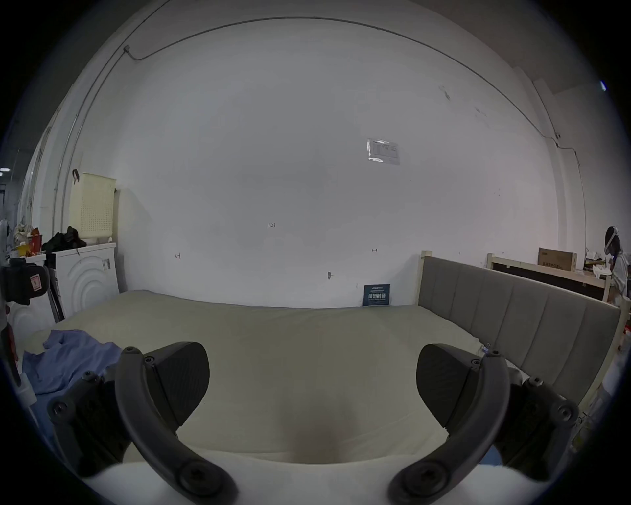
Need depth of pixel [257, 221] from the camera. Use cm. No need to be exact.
Approx. 102 cm.

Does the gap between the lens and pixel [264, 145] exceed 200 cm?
No.

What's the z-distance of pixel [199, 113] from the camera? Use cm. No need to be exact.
Approx. 90 cm.

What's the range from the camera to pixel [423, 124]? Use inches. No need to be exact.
Approx. 41 in.

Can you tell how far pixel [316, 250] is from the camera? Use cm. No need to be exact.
Approx. 107 cm.

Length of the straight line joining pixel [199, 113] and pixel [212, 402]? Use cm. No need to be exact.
Approx. 156 cm.

